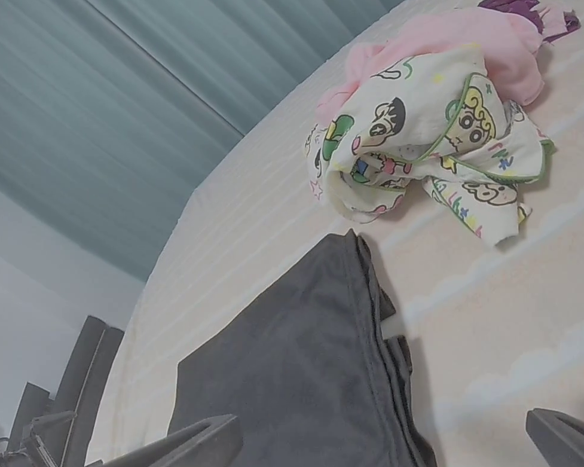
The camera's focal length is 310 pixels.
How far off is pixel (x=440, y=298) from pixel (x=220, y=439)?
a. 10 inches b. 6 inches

b.

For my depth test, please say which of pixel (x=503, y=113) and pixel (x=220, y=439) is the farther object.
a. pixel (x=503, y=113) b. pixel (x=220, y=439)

a.

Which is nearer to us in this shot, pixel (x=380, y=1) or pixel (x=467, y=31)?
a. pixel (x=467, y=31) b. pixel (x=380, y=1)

a.

